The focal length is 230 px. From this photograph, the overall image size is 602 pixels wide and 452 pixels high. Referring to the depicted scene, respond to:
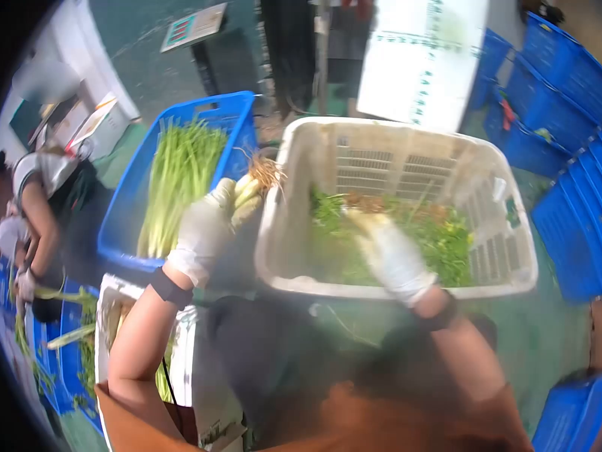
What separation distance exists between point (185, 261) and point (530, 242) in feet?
2.34

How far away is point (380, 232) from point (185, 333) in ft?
1.43

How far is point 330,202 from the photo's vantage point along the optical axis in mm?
874

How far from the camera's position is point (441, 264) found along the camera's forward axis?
0.66m

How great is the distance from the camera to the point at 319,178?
0.80 meters

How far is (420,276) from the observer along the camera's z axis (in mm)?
266

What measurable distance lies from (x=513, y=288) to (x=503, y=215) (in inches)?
10.45

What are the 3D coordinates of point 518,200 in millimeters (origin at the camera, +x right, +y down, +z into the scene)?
(596, -74, 426)

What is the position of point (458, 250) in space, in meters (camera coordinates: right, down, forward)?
(0.539, 0.086, 0.663)

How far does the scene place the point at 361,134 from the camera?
62.9 centimetres

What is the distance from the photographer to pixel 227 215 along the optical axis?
0.28 meters

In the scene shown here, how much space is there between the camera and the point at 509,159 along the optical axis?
0.74 m

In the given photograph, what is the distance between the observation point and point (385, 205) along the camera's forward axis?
0.87 m

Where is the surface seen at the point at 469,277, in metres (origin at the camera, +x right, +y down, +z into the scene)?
(0.582, 0.182, 0.635)

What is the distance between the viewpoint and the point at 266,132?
1147mm

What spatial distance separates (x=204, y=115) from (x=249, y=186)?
65.0 cm

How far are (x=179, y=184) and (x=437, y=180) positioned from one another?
875 mm
